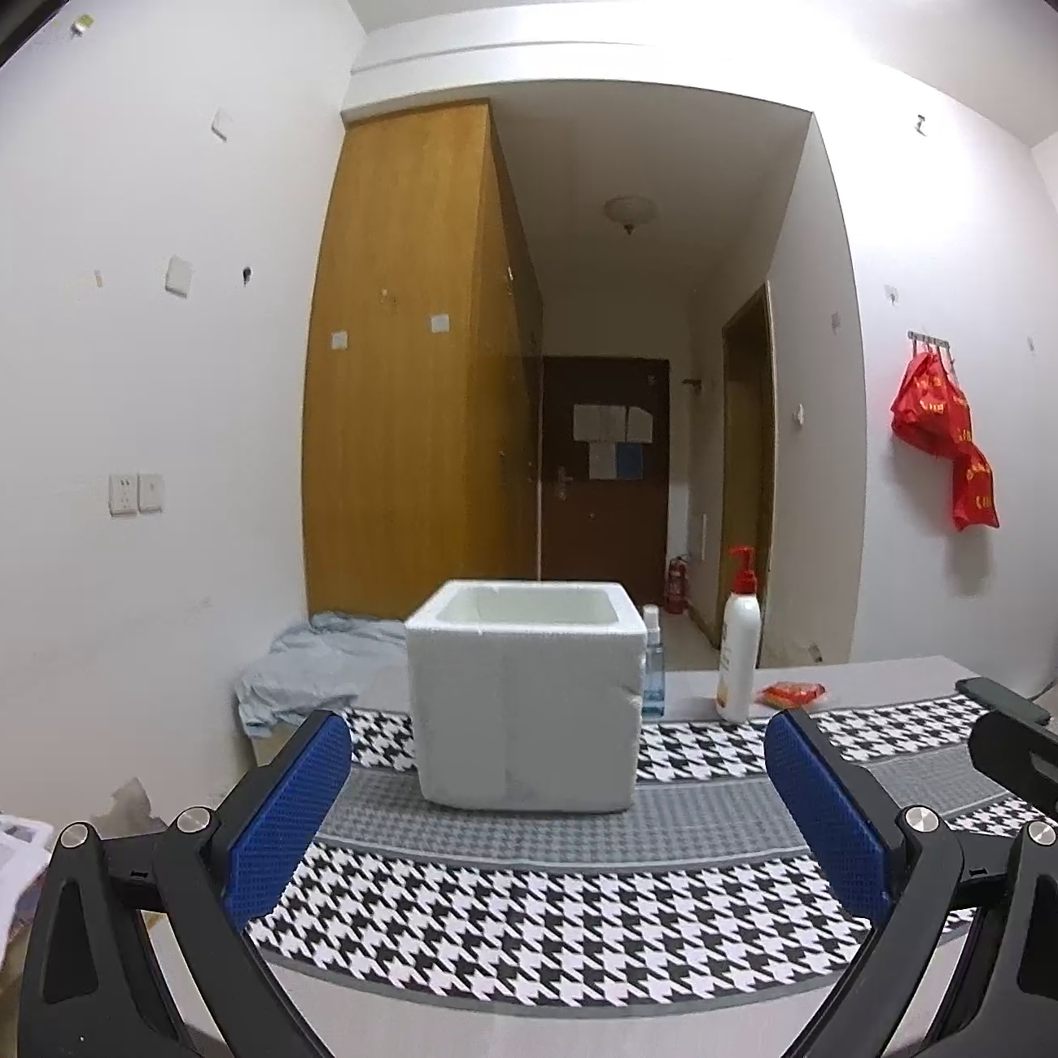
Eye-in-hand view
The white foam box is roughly 17.8 cm across.
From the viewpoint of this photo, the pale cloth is 123.8 cm away.
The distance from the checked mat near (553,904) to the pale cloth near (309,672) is 117.7 cm.
